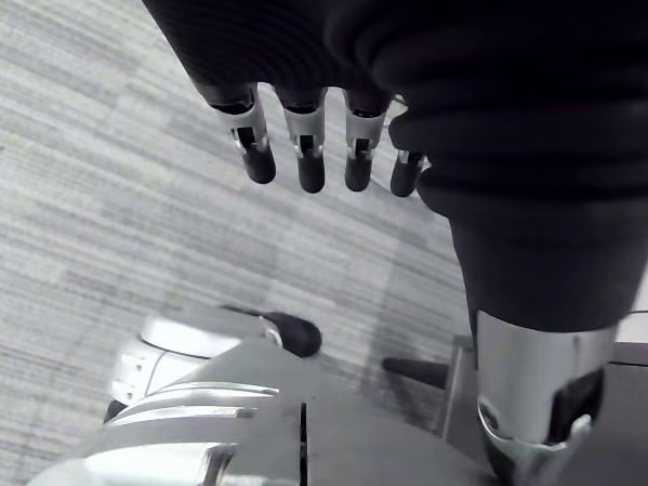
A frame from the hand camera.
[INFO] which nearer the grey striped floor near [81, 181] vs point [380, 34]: point [380, 34]
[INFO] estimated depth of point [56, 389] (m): 0.471
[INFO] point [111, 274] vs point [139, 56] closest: point [111, 274]
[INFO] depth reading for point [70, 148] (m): 0.554
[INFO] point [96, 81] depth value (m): 0.592
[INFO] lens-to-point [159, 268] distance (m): 0.549
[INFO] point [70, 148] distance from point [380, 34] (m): 0.661
